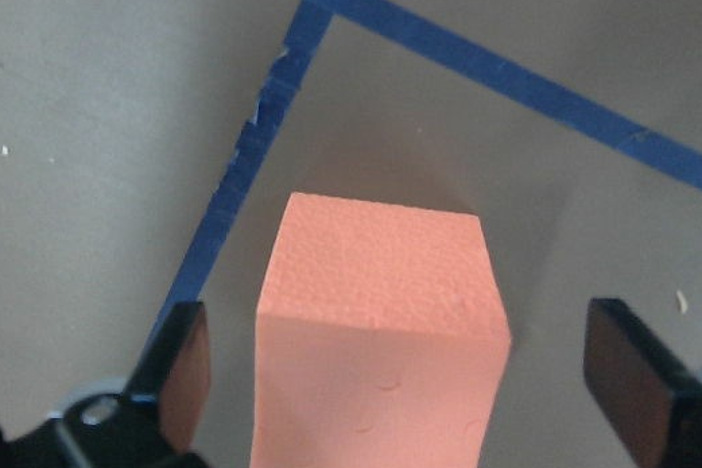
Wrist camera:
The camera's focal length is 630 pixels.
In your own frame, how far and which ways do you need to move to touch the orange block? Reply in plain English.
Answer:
Should be 0.004 m left, 0.003 m down and 0.015 m back.
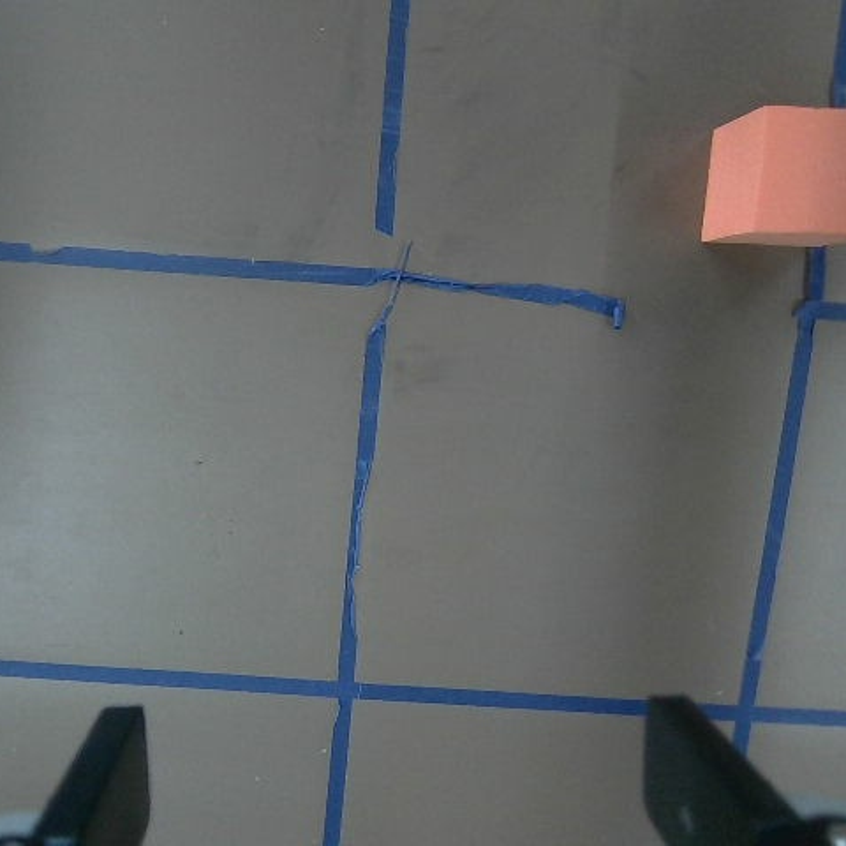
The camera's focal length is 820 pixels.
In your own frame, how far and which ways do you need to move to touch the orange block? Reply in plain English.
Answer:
Should be 0.204 m right, 0.151 m up and 0.238 m forward.
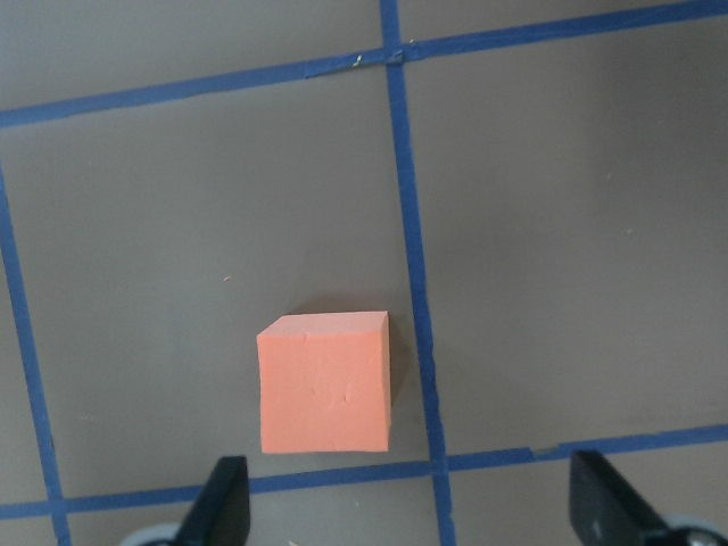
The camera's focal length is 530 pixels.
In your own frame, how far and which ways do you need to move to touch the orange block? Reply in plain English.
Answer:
Should be 0.032 m left, 0.007 m up and 0.089 m forward.
